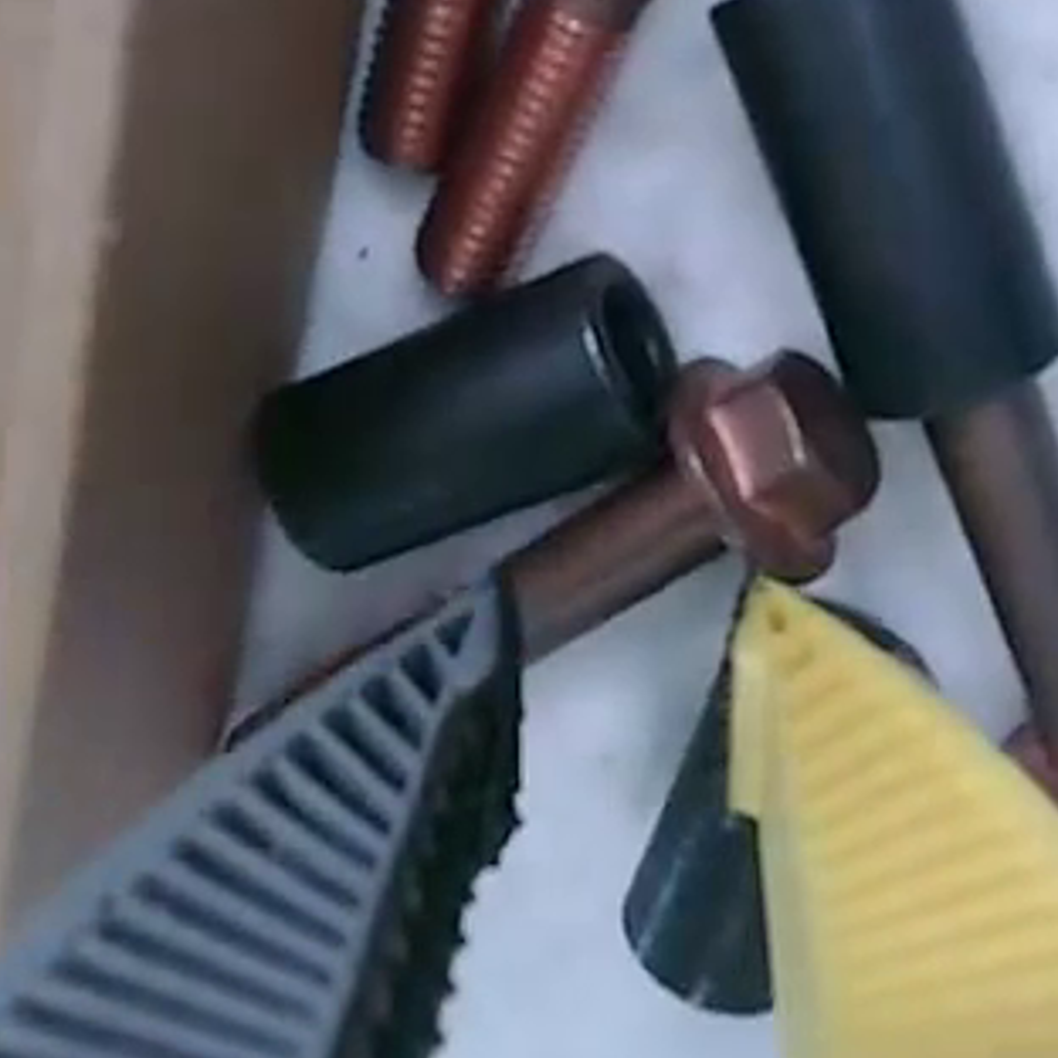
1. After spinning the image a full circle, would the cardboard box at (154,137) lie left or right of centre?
Left.
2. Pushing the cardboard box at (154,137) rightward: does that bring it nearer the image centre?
Yes.
